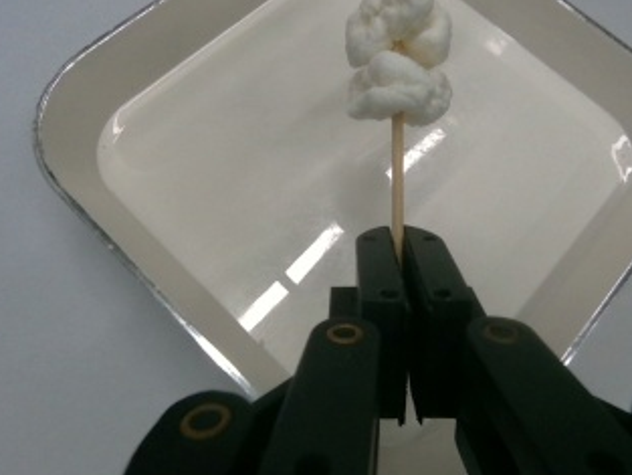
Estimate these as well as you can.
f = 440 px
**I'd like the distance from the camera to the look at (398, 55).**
The camera is 9.1 cm from the look at (398, 55).

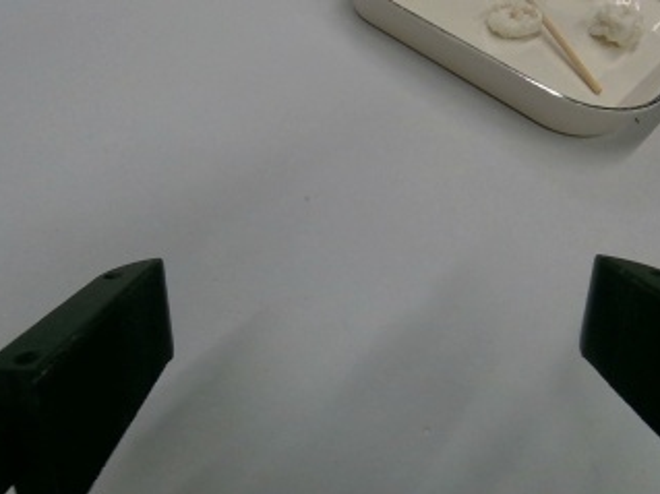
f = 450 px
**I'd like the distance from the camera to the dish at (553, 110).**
The camera is 16.5 cm from the dish at (553, 110).

